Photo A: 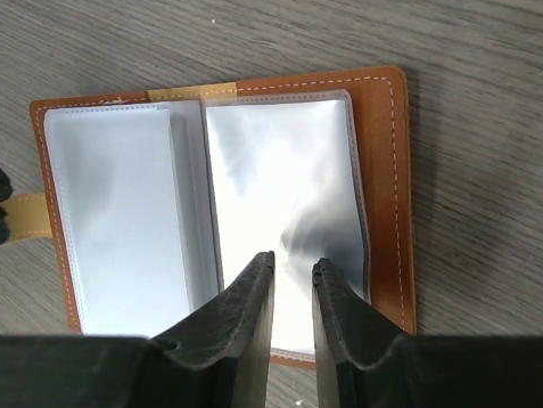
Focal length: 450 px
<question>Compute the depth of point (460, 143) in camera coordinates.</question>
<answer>around 12.2 cm</answer>
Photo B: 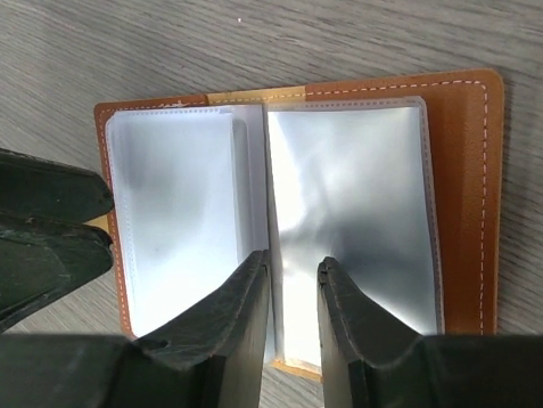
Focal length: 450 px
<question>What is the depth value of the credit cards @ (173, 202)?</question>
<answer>around 17.1 cm</answer>
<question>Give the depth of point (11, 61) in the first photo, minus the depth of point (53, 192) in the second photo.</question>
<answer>6.3 cm</answer>
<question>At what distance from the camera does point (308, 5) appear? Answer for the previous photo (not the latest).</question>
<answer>around 13.7 cm</answer>
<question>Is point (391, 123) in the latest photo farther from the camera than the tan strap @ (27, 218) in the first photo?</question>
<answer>nope</answer>
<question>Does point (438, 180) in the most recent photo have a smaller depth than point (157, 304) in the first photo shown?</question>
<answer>yep</answer>
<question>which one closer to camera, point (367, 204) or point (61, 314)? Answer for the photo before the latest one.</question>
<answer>point (367, 204)</answer>
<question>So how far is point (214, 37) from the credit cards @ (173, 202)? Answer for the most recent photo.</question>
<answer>around 6.2 cm</answer>
